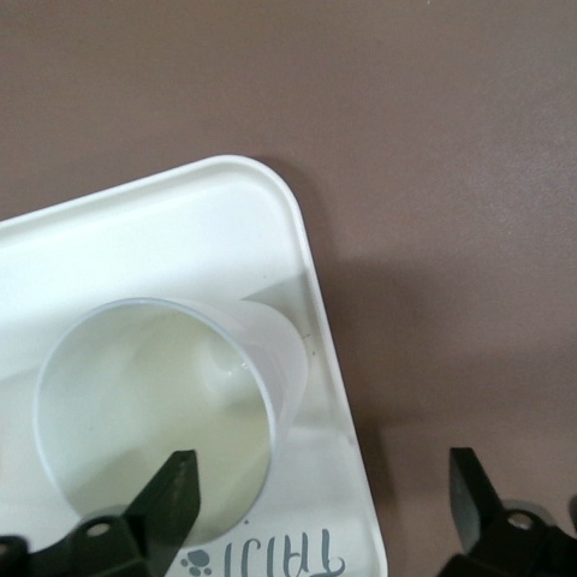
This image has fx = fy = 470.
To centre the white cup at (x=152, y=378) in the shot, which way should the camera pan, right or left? Left.
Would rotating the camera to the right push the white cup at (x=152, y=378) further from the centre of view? Yes.
